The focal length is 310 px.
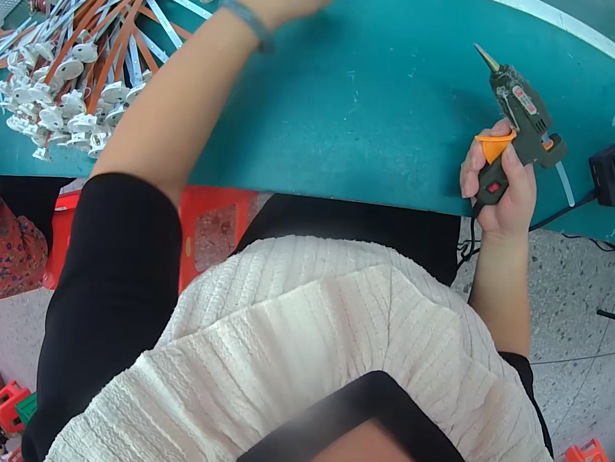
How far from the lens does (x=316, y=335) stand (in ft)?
0.60

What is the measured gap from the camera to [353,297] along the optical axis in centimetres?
22.5

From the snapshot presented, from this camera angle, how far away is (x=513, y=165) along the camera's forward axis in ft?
0.75

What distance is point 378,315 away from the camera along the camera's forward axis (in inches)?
8.70

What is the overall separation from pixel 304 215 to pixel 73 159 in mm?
414

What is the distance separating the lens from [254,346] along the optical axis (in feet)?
0.54

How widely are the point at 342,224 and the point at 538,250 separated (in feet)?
3.14

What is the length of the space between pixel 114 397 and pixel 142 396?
0.01 metres

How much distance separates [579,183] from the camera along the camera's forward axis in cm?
28.2

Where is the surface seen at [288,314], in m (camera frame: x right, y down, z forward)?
(-0.012, 0.053, 0.189)

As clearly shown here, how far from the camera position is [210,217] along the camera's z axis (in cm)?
113.6

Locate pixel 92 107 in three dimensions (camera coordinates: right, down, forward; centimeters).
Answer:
(-25.4, -14.6, 27.9)

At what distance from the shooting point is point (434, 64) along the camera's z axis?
302mm

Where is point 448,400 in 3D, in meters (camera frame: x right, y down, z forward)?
(0.097, 0.116, 0.172)

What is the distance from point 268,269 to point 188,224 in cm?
54.4

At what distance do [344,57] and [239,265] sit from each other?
265 millimetres

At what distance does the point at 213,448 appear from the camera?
0.12 metres

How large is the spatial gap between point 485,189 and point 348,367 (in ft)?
0.71
